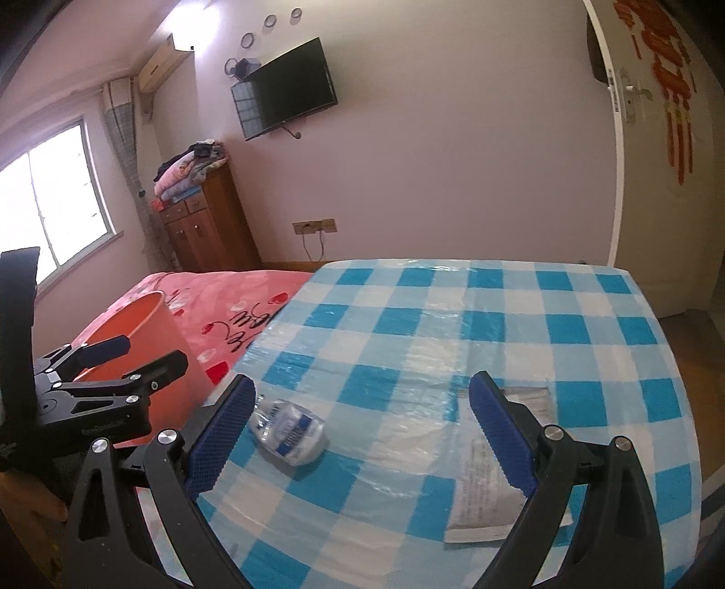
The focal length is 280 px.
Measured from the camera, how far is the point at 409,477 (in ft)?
0.653

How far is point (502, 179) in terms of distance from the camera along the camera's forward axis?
1143 mm

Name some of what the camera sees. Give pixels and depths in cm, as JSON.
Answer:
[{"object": "pale lilac wall", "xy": [453, 159], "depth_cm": 119.2}, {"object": "black TV", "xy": [286, 86], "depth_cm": 117.0}]

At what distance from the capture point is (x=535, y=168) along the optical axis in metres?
1.033

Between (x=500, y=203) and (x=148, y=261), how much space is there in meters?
2.998

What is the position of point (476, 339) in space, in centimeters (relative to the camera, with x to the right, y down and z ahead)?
(13.2, 4.6, 31.2)

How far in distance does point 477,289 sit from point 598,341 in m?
0.195

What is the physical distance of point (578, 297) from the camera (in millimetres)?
315

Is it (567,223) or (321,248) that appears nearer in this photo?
(567,223)

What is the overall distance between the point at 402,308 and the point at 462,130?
114.6 centimetres

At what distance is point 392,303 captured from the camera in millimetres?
409

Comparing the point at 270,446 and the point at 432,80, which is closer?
the point at 270,446

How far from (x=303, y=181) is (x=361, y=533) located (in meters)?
1.780

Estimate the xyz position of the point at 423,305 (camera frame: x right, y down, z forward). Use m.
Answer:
(0.082, 0.006, 0.391)

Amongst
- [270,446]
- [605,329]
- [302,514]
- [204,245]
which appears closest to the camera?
[302,514]

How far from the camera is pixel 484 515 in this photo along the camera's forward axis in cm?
14.3

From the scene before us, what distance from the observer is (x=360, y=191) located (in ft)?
4.970

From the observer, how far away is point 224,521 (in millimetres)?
177
